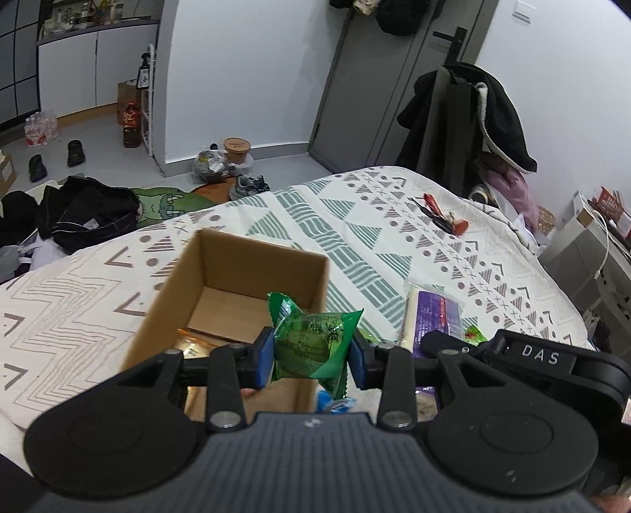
State how much farther from the camera the spot at (396, 99) is than the spot at (450, 371). Answer: 114.9 cm
which one is more distant the crinkly green foil snack packet seen at (316, 343) or the spot at (485, 264) Answer: the spot at (485, 264)
Can you tell how far the open brown cardboard box seen at (237, 284) is from the camera? Answer: 36.1 cm
Figure out the depth difference between the spot at (191, 156) and the closer spot at (303, 231) Answer: 81.0 cm
Depth estimate for the spot at (279, 92), please. Answer: 136.4 cm
Need depth of the spot at (237, 129) from the camera. Answer: 137.8 cm
Roughly how far is the crinkly green foil snack packet seen at (316, 343) from the open brown cardboard box seen at (237, 284) in the actual scene? Answer: 25.1 cm
